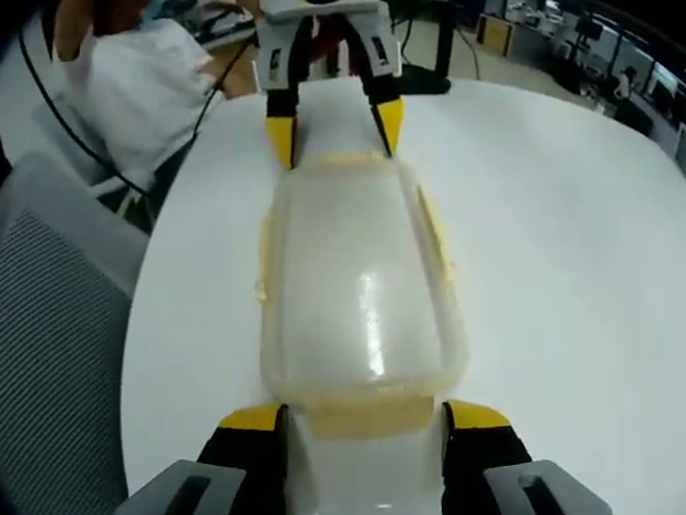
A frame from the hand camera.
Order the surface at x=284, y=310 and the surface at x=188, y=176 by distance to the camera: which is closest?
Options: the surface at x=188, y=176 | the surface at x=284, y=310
the surface at x=284, y=310
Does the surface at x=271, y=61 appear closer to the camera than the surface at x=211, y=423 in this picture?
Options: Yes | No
No
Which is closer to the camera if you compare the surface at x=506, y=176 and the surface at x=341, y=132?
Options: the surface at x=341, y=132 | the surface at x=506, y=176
the surface at x=506, y=176
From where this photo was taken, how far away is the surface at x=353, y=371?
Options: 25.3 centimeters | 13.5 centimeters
13.5 centimeters
